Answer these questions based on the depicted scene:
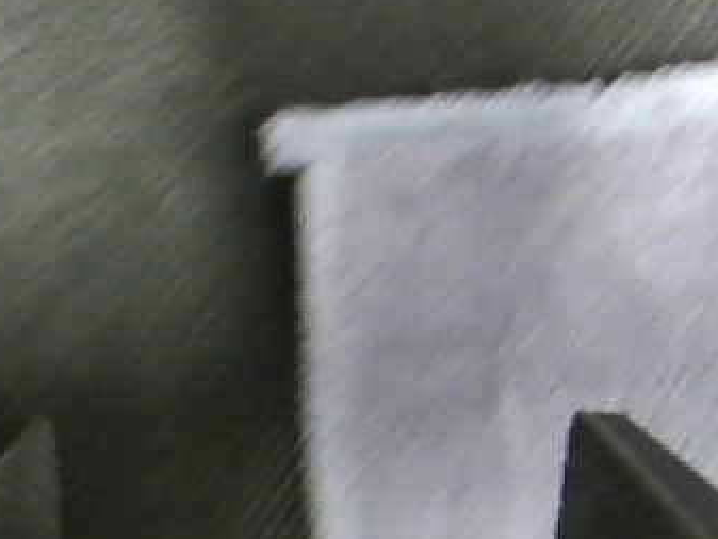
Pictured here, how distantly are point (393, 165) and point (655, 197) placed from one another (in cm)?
3.6

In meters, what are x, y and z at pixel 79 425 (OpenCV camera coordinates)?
(-0.036, 0.020, 0.135)

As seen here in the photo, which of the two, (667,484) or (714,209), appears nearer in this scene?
(667,484)

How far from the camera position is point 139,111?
0.441 ft

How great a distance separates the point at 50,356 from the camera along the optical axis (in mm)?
134

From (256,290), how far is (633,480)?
55 millimetres

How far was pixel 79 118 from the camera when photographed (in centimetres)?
13.4

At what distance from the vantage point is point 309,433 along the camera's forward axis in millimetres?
139

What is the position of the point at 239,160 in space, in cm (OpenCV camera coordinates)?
(-1.6, -1.4, 13.6)

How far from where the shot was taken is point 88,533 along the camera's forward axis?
0.444 ft

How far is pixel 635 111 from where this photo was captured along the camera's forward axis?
0.14m

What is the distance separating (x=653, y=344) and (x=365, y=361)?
0.128 ft

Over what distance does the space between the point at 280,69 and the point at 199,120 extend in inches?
0.50

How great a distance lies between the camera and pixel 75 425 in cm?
13.4

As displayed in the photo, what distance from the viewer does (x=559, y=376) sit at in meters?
0.14

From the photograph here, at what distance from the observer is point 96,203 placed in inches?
5.29

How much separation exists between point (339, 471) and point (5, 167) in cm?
5.9

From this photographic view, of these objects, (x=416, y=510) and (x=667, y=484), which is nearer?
(x=667, y=484)

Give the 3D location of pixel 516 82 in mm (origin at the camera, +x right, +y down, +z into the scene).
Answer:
(21, -25, 141)

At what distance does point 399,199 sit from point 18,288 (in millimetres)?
51
